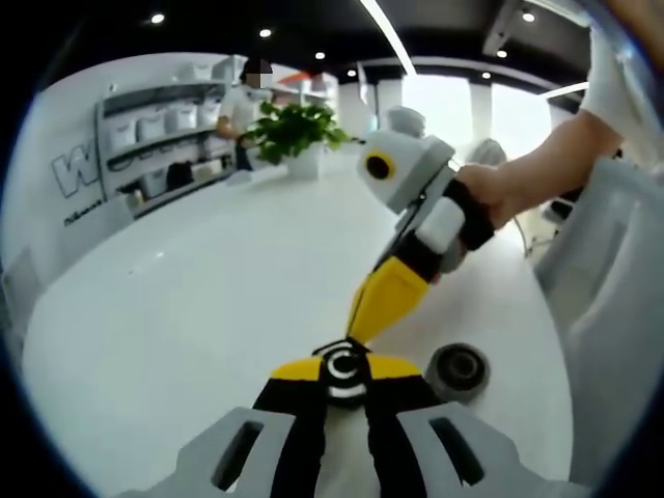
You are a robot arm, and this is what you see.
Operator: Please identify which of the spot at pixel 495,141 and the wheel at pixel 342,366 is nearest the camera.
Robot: The wheel at pixel 342,366.
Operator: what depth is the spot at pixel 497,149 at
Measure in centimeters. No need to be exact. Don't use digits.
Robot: Seventy centimetres.
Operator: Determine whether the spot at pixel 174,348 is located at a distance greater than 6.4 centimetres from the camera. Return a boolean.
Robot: True
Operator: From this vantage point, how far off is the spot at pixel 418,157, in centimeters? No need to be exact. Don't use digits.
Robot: Fifteen centimetres.
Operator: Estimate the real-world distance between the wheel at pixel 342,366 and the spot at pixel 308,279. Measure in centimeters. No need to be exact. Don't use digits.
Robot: Twelve centimetres.
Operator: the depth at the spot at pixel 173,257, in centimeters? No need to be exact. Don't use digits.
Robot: Thirty centimetres.
